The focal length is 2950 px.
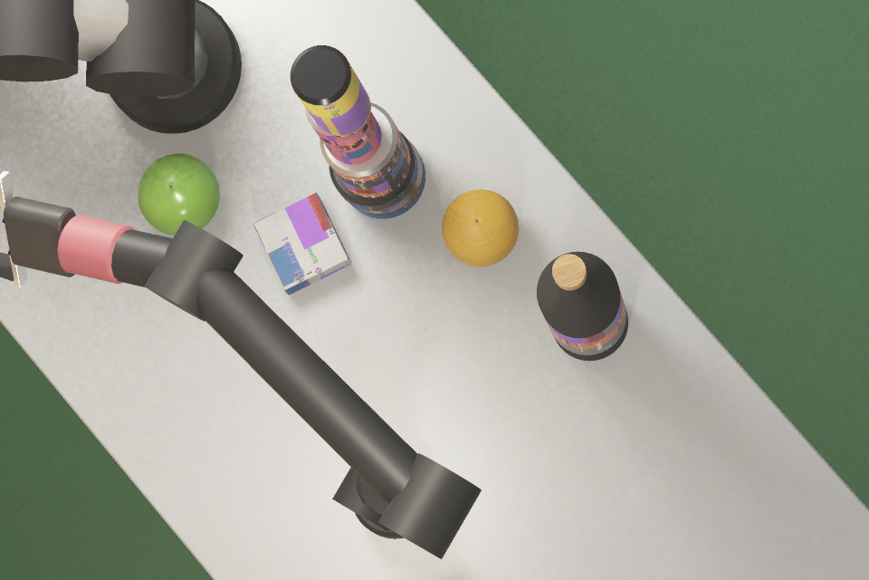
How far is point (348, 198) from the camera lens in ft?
9.506

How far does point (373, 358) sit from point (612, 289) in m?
0.319

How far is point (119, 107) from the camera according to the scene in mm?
2977

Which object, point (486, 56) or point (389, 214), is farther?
point (486, 56)

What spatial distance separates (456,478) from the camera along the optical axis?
7.978 feet

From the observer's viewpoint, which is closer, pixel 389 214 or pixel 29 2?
pixel 29 2

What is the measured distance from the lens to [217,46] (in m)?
2.972

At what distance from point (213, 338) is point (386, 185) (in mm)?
255

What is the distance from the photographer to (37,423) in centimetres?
386.7

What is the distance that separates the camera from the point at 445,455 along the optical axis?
9.556ft

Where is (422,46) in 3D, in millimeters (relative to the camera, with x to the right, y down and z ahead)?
(-12, -246, 2984)

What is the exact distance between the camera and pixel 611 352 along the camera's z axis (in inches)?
114.34

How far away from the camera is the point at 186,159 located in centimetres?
292.9

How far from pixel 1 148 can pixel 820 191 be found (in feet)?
4.013

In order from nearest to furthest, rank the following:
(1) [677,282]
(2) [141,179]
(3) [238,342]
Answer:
(3) [238,342]
(2) [141,179]
(1) [677,282]

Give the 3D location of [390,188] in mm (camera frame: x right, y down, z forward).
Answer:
(-43, -99, 2868)

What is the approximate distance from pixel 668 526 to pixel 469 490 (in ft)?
1.590
